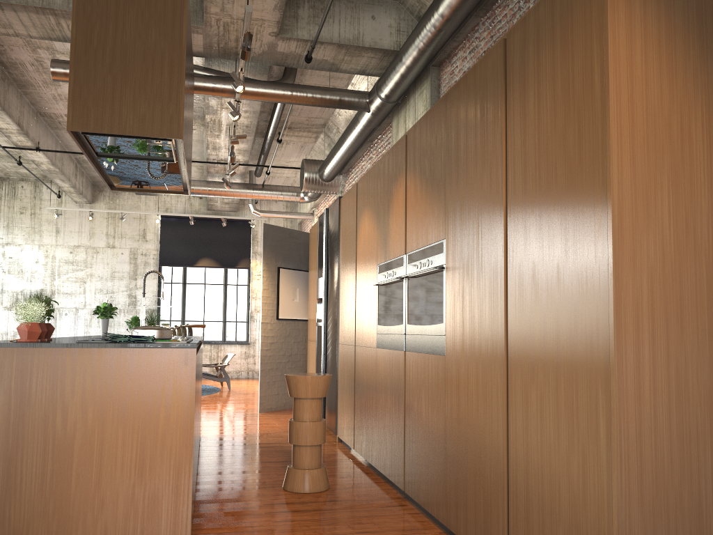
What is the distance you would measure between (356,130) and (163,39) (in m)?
5.33

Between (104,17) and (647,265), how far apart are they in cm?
335

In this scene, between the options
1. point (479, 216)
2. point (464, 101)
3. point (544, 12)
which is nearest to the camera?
point (544, 12)

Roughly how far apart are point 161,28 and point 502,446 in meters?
3.19

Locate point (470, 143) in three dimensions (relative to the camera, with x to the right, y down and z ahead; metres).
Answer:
(0.71, -0.90, 3.85)

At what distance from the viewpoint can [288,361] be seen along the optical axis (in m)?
10.7

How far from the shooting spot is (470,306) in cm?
378

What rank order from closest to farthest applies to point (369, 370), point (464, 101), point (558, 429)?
point (558, 429)
point (464, 101)
point (369, 370)

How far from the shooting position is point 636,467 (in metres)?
2.42

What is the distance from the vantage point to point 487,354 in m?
3.53

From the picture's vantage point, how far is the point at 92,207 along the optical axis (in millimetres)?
16589

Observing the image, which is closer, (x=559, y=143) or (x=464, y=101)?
(x=559, y=143)

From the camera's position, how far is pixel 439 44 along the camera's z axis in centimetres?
614

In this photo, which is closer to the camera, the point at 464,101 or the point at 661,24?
the point at 661,24

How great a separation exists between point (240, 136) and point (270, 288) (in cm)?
336

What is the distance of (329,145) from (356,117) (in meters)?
3.87

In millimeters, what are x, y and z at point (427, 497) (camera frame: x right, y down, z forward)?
(510, 1497, 4409)

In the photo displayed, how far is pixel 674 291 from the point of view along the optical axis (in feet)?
8.24

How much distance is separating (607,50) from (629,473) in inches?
66.9

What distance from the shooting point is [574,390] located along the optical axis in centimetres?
269

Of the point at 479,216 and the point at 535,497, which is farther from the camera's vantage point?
the point at 479,216

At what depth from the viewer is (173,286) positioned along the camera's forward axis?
17035mm

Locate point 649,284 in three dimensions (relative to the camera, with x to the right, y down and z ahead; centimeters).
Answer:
(118, -1, 249)
